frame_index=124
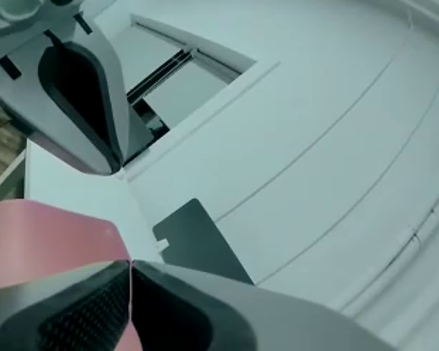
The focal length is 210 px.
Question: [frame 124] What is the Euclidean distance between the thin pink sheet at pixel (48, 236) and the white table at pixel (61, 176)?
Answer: 23cm.

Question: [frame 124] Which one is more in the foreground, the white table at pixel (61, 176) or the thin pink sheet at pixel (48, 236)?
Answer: The thin pink sheet.

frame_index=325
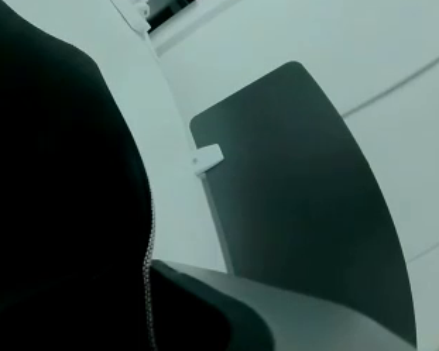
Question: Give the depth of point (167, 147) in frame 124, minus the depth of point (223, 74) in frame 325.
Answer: 52cm.

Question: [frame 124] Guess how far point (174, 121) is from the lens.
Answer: 140cm.

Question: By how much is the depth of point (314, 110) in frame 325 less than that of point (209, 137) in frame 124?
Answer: 72cm.

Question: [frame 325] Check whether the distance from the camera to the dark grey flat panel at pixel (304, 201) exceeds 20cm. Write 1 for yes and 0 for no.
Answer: 1

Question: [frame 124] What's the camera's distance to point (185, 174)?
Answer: 103cm.

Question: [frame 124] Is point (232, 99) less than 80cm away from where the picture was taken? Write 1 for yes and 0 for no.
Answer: 0

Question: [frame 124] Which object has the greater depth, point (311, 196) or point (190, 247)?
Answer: Point (311, 196).

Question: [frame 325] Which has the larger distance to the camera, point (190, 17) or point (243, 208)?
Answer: Point (190, 17).

